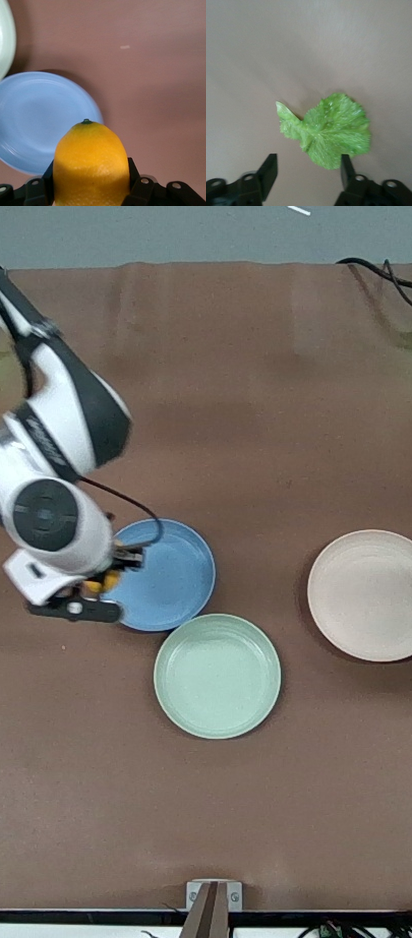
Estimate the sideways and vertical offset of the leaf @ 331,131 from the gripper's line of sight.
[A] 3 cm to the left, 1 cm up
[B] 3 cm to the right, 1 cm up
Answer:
[B] 3 cm to the right, 1 cm up
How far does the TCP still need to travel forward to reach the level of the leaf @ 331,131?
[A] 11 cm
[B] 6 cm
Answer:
[A] 11 cm
